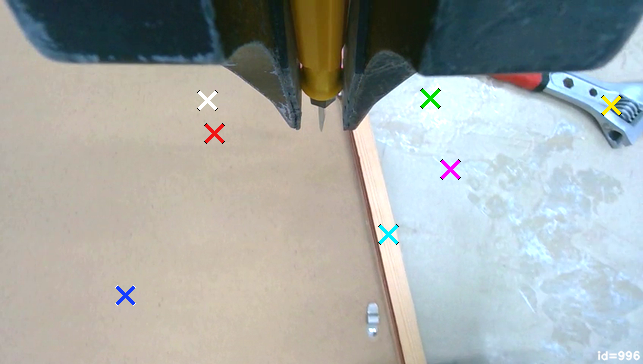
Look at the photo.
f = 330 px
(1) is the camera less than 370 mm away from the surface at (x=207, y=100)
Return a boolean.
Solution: True
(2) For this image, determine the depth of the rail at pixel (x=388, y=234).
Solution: I'd say 236 mm.
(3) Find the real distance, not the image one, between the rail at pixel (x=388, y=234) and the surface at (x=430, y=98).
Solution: About 113 mm apart.
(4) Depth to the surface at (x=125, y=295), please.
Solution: Close to 222 mm.
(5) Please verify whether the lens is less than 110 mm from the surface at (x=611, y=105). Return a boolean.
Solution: False
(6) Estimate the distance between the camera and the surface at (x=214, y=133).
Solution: 239 mm, roughly.
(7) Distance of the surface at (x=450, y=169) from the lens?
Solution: Looks like 253 mm.
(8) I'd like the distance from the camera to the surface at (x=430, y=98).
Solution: Around 260 mm.
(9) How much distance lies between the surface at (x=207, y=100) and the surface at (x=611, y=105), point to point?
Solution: Roughly 312 mm in a straight line.
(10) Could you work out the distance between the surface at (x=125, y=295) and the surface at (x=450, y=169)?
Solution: I get 251 mm.
